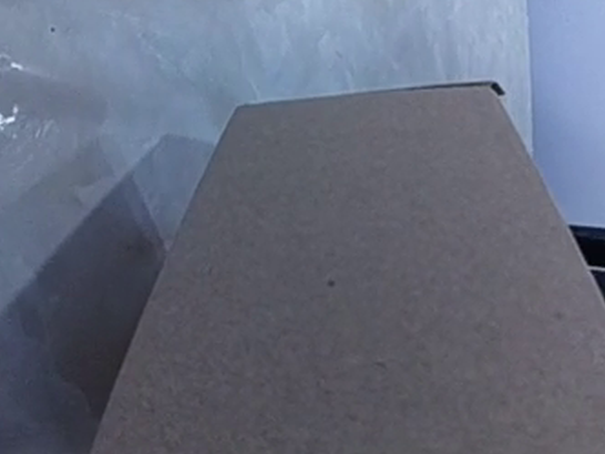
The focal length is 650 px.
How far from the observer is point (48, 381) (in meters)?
0.131

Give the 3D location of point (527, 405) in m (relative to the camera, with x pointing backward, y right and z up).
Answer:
(-0.060, 0.022, -0.018)

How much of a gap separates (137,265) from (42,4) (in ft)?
0.218

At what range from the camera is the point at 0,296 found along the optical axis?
0.121 meters

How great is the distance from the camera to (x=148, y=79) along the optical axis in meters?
0.159

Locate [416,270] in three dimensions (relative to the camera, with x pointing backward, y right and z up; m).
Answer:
(-0.081, 0.014, -0.006)

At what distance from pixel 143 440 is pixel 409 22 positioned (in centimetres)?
29.4

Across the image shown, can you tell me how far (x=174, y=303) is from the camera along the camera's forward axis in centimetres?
8.2

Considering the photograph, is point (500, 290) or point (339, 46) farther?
point (339, 46)

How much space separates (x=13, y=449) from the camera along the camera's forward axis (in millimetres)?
121

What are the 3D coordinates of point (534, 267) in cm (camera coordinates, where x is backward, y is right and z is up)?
(-7.8, 2.9, -0.5)

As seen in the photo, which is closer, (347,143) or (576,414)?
(576,414)

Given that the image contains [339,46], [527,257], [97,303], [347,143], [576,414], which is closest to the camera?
[576,414]

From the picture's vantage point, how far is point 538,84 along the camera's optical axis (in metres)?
0.696

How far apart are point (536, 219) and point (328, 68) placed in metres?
0.168

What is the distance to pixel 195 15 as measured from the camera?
17.3cm

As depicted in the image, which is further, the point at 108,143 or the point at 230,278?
the point at 108,143

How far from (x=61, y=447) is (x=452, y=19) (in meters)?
0.346

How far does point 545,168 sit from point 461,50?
0.343m

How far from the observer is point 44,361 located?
0.130m

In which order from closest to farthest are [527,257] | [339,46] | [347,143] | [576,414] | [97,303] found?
[576,414], [527,257], [347,143], [97,303], [339,46]

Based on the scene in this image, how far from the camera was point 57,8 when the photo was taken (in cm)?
13.2
